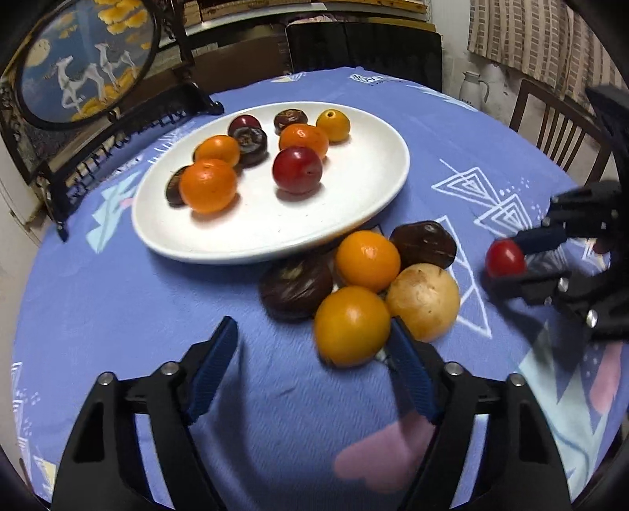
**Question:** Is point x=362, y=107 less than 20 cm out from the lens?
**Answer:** No.

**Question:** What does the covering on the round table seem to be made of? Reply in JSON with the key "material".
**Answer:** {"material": "fabric"}

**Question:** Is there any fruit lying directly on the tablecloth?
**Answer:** Yes, several pieces of fruit are lying directly on the tablecloth.

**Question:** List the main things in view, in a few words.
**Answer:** Fruit, white plate, blue tablecloth, chairs, black grippers, curtain

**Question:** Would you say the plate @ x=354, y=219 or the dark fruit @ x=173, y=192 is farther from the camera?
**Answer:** That would be the dark fruit.

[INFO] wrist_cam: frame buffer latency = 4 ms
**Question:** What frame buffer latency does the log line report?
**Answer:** The log line reports a frame buffer latency of 4 ms.

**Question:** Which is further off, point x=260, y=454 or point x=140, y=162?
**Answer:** Farther: point x=140, y=162

